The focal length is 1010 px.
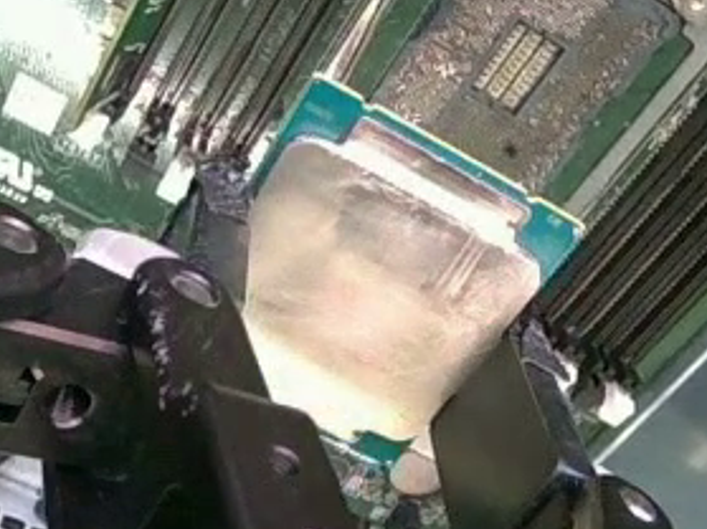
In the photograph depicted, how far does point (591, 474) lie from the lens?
0.126 m

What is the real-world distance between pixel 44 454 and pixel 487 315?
0.070 metres

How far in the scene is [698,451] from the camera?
26.6cm

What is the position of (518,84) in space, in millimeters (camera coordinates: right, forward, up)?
(39, 245, 42)

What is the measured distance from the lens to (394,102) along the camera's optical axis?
0.808 ft

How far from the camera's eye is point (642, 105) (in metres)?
0.251

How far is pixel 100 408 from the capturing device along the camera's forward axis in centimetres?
10.4

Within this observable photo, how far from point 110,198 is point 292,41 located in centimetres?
6.3

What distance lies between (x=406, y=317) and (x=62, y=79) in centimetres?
13.4

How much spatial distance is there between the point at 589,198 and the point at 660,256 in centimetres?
2.7

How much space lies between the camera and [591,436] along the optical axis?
30.5cm

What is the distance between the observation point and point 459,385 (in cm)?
15.5

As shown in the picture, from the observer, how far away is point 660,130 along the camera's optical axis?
0.839 ft

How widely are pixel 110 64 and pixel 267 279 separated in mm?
89

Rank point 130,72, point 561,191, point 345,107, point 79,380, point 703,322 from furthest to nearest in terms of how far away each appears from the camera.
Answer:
point 703,322 → point 561,191 → point 130,72 → point 345,107 → point 79,380

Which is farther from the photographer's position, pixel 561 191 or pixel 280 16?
pixel 561 191

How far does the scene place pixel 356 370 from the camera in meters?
0.153

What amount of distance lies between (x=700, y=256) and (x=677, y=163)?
0.031 metres

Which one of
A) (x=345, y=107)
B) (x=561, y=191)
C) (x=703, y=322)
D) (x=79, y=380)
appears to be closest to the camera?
(x=79, y=380)

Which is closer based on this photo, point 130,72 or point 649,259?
point 130,72

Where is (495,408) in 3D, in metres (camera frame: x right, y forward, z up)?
(0.020, 0.144, -0.021)

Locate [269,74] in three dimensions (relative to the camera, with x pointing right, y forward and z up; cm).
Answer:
(-2.0, 24.4, 4.5)

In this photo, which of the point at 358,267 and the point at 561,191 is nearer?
the point at 358,267
